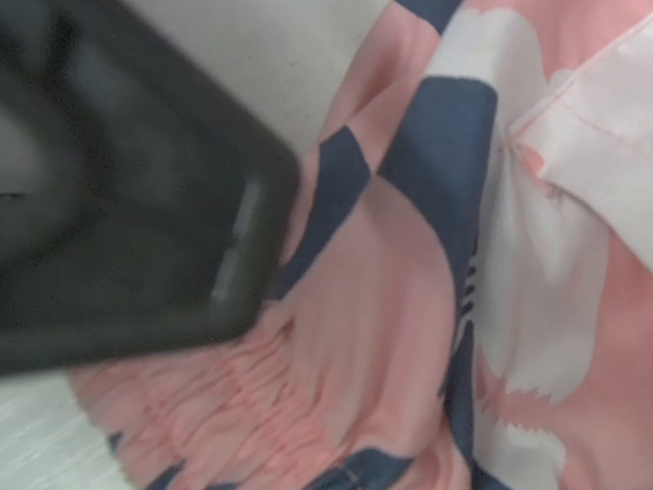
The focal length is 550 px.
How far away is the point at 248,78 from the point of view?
14.7cm

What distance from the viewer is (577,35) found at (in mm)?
105

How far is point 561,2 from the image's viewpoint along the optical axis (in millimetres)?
103

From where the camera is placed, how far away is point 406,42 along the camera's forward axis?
0.118 m

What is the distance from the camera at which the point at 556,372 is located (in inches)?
4.06

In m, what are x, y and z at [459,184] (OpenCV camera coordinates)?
(0.024, -0.010, 0.097)

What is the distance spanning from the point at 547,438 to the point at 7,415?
10.4cm

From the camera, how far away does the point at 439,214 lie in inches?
3.84

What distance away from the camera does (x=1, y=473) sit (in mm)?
123

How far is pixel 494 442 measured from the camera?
0.104 meters

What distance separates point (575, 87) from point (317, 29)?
0.071m

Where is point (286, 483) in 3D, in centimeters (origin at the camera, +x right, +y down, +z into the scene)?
(-0.6, 3.9, 10.2)

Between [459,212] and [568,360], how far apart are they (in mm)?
37

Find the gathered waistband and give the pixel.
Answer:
[281,421]

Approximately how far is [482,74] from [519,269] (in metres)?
0.036
